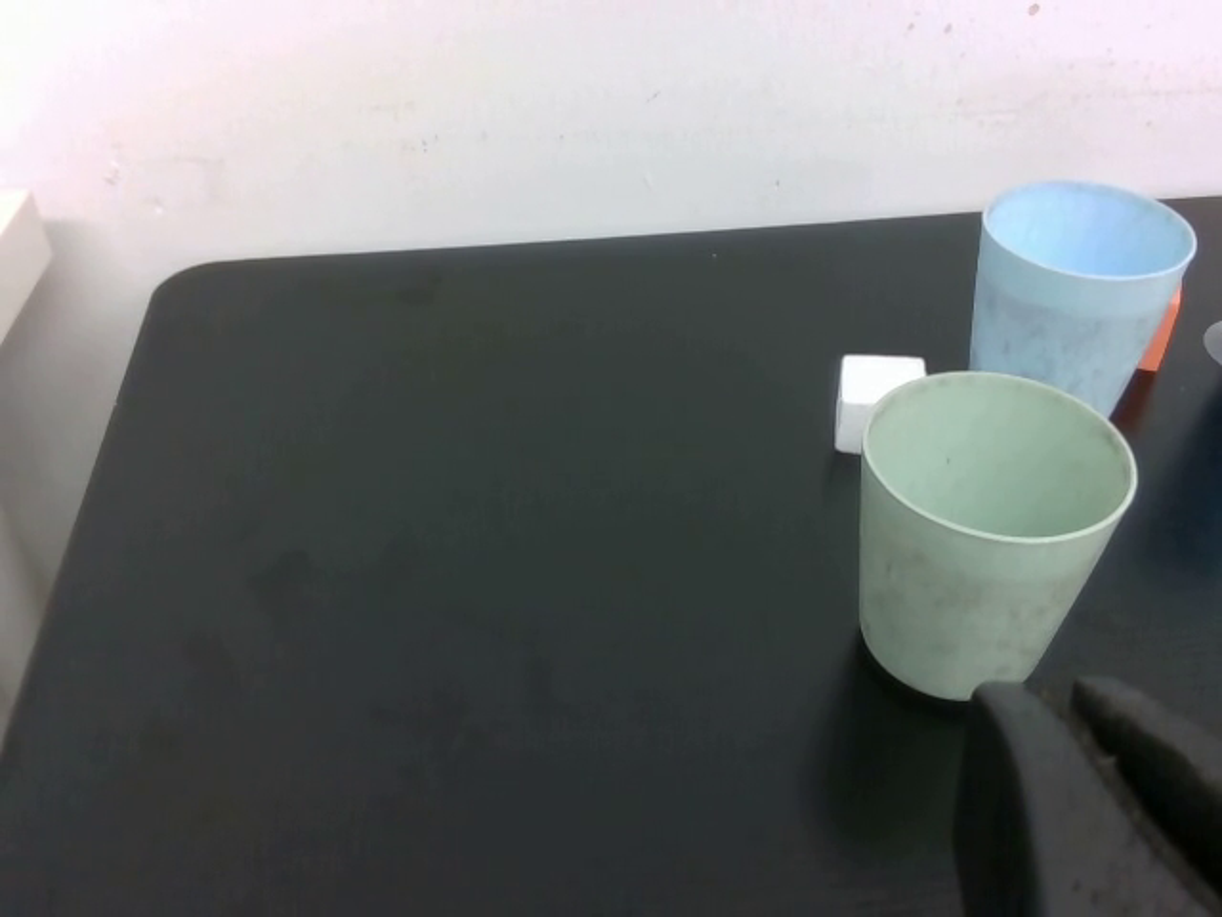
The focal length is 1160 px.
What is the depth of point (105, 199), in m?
0.594
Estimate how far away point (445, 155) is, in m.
0.603
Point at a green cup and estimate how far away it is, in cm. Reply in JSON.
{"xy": [999, 486], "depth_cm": 38.5}
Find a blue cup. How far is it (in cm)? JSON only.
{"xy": [1096, 239], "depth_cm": 47.9}
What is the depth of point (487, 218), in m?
0.630
